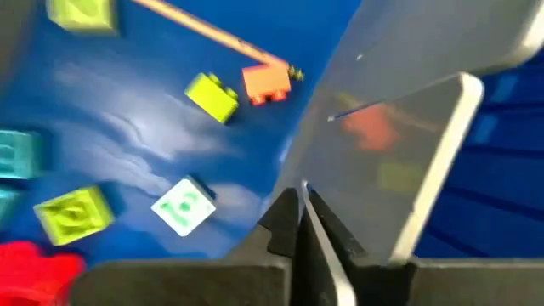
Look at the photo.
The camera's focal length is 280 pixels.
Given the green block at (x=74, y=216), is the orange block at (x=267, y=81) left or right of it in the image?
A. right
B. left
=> A. right
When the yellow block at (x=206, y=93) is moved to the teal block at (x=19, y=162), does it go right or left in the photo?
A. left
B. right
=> A. left
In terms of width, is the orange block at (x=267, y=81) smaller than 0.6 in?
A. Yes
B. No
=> B. No
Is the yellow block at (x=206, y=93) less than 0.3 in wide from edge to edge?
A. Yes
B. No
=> B. No
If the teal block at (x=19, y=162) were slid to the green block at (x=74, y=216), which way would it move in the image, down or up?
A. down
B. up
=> A. down
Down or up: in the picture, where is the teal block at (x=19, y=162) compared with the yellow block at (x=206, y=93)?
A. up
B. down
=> B. down
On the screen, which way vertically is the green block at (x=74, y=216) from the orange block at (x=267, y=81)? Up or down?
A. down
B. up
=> A. down
